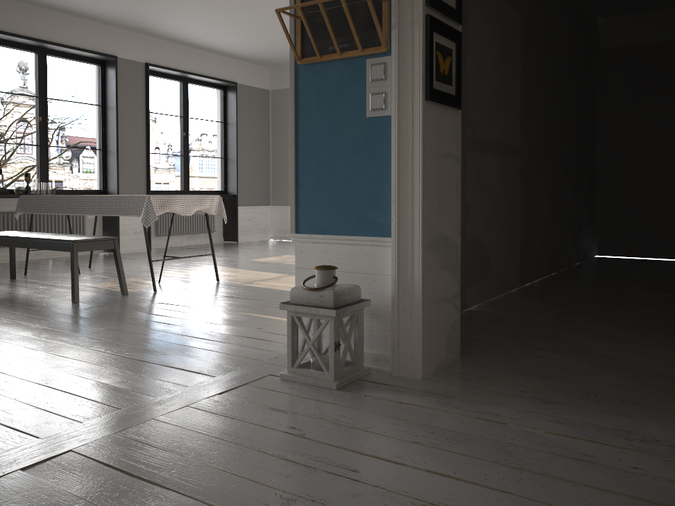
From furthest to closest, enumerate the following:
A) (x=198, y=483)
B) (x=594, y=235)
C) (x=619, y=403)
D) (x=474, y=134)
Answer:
(x=594, y=235)
(x=474, y=134)
(x=619, y=403)
(x=198, y=483)

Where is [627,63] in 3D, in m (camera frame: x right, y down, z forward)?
(3.59, -2.35, 7.48)

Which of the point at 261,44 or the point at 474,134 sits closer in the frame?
the point at 474,134

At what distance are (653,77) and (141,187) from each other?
675cm

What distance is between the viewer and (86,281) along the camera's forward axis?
5587 millimetres

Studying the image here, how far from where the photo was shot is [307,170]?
9.55ft

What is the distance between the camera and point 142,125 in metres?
8.40

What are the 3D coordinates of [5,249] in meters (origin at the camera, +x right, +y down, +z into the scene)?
(-3.91, -0.05, 7.24)

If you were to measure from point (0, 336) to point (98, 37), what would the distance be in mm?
5513

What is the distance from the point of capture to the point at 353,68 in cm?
273

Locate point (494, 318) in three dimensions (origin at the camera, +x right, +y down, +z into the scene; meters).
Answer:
(0.99, 0.41, 3.90)

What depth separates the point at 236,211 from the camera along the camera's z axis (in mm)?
10030

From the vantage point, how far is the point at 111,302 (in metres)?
4.50

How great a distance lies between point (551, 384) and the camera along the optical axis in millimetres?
2565

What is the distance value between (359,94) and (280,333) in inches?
57.5

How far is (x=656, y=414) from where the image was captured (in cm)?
222

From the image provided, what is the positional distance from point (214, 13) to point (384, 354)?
233 inches

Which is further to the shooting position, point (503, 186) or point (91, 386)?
point (503, 186)

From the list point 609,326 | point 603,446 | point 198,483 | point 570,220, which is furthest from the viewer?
point 570,220

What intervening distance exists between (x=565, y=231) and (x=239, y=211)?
5.47 metres

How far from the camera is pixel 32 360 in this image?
2956mm

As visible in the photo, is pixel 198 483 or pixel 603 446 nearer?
pixel 198 483

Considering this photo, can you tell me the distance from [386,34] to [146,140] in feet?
21.5
